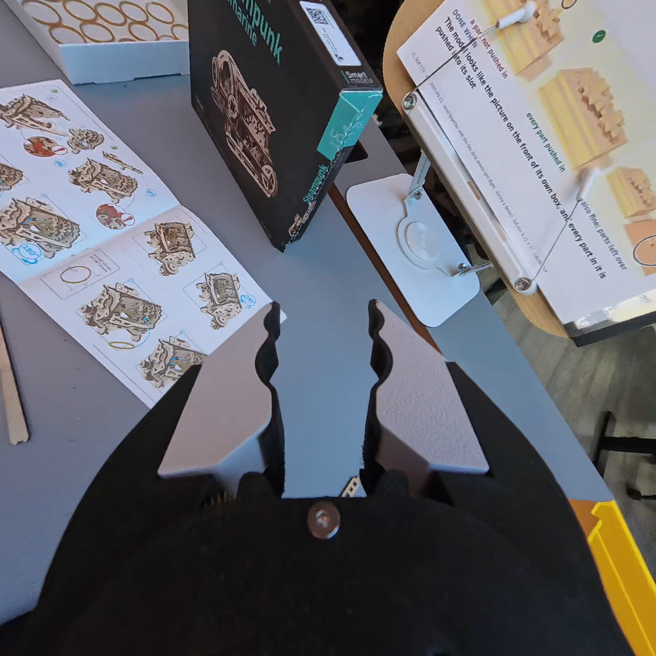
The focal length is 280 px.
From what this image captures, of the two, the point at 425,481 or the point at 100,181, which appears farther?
the point at 100,181

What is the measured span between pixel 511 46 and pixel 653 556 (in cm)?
296.5

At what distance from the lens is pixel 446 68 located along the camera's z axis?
0.764 ft

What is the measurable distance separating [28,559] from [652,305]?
46.8cm

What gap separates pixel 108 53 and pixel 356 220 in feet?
0.958

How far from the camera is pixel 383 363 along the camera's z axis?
0.330ft

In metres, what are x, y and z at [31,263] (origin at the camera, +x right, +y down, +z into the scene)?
(-0.223, -0.048, 0.207)

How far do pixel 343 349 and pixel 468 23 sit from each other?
29.7 centimetres

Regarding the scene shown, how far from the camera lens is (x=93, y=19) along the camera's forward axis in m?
0.288

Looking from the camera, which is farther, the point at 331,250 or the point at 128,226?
the point at 331,250

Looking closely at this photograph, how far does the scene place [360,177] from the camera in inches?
15.76

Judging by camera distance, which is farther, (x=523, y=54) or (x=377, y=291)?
(x=377, y=291)

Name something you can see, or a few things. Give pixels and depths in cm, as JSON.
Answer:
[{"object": "loose wooden stick", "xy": [10, 394], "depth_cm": 18.4}]

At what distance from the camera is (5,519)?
0.556 feet

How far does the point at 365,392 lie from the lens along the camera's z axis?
30.5cm

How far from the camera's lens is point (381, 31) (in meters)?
1.812

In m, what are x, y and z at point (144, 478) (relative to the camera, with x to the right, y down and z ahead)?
(-0.040, 0.033, 0.060)

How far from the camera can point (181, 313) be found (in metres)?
0.244
